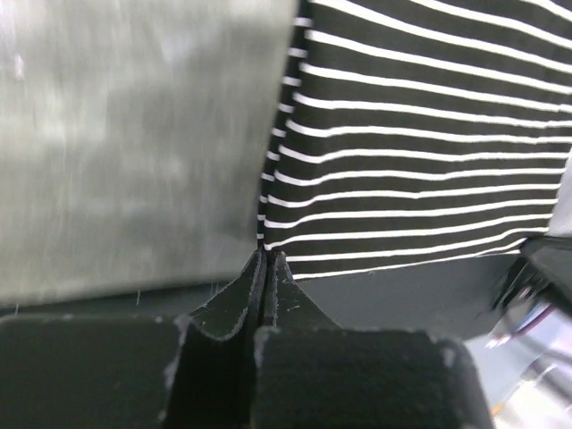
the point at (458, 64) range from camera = 0.16 m.
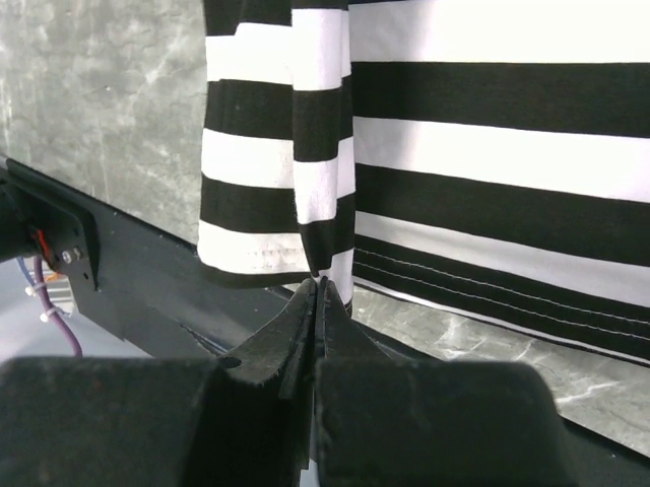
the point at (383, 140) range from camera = 0.15 m.
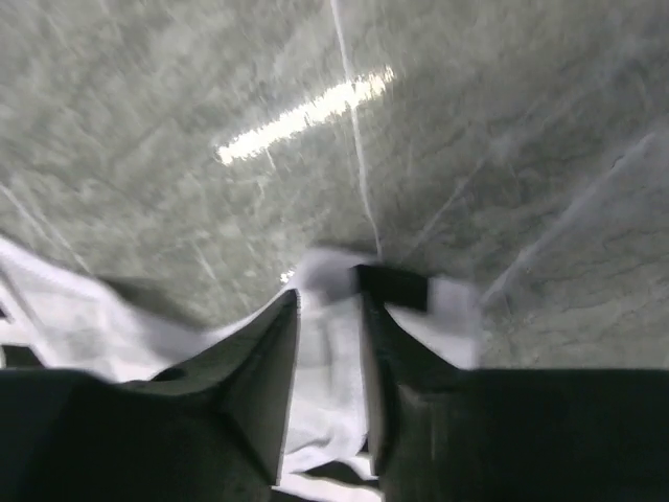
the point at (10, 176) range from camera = 0.18 m.
